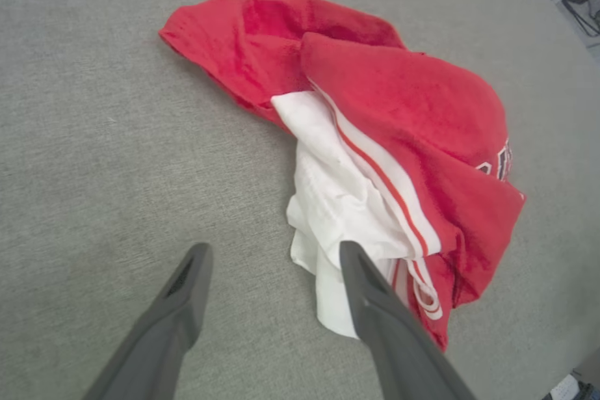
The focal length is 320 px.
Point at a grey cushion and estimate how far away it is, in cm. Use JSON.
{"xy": [65, 159], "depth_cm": 18.1}
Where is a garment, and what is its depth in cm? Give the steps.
Pixel: (392, 116)
Endpoints: (296, 187), (484, 81)
Size in the image = √((484 - 296)² + (187 - 81)²) = 216 px
Physical size ≈ 12.6 cm
Distance from the camera = focal length · physical size / size in the image = 320 · 12.6 / 216 = 18.7 cm
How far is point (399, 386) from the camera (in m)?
0.062
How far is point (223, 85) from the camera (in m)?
0.204
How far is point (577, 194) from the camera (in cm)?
30.2
